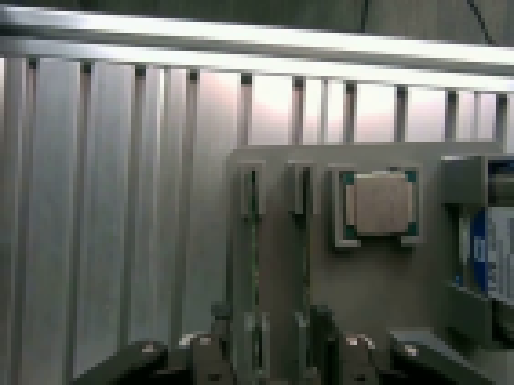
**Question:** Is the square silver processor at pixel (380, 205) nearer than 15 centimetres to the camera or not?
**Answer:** no

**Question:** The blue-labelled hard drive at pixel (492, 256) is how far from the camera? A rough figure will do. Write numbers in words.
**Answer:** twenty centimetres

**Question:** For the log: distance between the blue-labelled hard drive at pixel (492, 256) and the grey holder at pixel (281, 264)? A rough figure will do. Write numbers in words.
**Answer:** fourteen centimetres

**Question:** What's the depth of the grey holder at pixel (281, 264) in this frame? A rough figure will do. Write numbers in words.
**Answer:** twenty-three centimetres

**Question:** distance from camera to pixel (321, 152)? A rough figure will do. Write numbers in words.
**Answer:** twenty-three centimetres

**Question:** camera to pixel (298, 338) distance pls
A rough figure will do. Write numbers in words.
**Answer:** twenty-two centimetres

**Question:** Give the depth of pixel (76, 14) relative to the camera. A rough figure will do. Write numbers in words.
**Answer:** twenty-three centimetres

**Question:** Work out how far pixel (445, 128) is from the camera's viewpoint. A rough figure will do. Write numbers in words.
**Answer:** twenty-four centimetres

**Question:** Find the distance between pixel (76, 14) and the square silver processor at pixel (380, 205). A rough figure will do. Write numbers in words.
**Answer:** twenty-six centimetres

